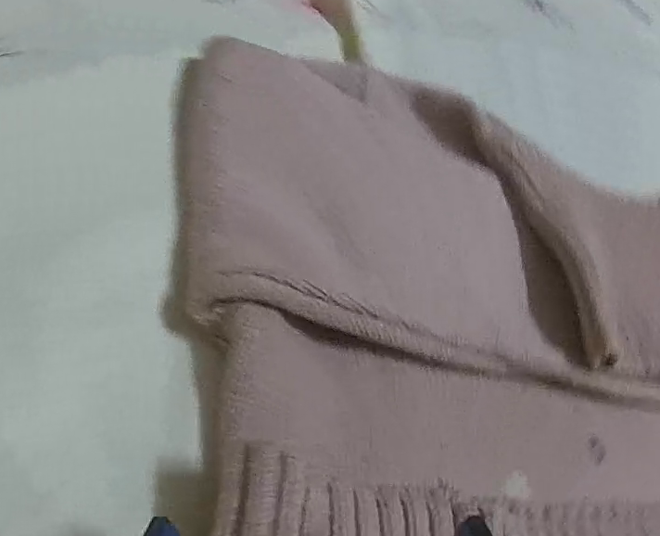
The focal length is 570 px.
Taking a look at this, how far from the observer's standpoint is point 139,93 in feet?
0.79

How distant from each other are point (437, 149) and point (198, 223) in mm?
144

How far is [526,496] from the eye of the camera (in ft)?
0.59

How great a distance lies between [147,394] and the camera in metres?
0.16

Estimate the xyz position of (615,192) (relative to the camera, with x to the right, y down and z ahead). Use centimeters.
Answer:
(18.8, -5.8, 34.6)

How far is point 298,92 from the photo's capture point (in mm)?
271

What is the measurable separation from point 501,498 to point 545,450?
1.29 inches

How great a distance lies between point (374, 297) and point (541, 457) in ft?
0.28

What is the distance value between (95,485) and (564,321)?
206 millimetres

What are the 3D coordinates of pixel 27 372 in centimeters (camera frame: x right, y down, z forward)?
(-8.7, 2.6, 14.5)

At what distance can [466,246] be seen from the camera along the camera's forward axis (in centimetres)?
25.1

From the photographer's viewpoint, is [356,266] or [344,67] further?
[344,67]

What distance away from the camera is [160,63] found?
260 mm

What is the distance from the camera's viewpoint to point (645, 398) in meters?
0.24

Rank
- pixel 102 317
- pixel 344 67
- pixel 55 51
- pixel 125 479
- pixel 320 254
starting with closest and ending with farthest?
pixel 125 479 → pixel 102 317 → pixel 320 254 → pixel 55 51 → pixel 344 67

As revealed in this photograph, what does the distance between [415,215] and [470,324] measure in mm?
57

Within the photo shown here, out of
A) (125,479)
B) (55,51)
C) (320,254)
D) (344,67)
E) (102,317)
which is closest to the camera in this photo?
(125,479)

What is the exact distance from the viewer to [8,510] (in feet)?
0.39

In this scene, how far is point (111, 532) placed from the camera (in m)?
0.13

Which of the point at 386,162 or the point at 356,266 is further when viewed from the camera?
the point at 386,162

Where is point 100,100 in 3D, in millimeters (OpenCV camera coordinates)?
(-98, -77, 229)

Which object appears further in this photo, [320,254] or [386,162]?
[386,162]

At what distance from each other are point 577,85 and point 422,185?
0.886ft
